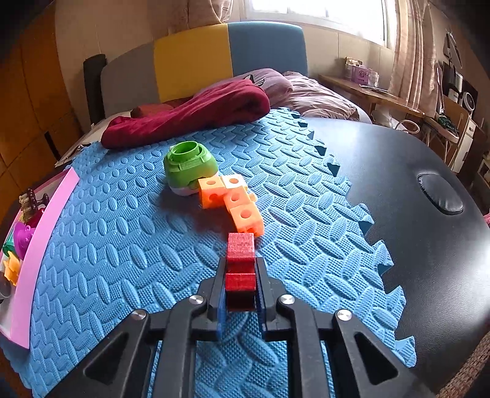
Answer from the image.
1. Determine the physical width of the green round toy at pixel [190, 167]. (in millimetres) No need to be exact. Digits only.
51
